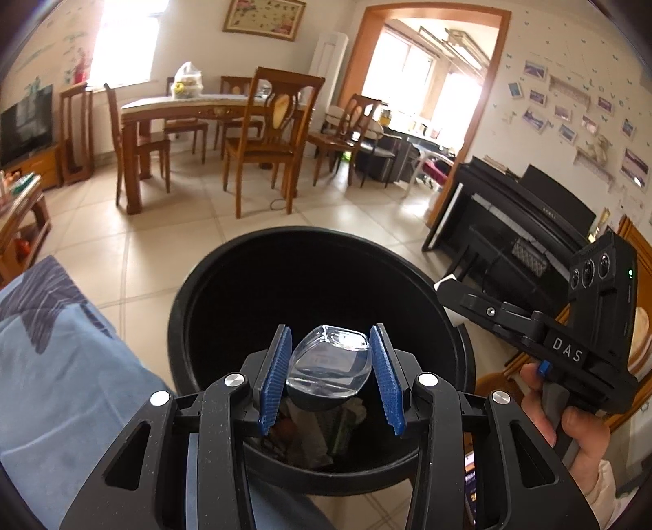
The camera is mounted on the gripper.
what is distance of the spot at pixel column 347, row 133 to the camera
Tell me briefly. Looks like 2.27m.
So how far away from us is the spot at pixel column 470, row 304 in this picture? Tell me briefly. It's roughly 0.14m from the lens.
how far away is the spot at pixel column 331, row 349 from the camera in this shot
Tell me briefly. That's 0.11m.
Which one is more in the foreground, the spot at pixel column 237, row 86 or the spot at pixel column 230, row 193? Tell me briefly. the spot at pixel column 230, row 193
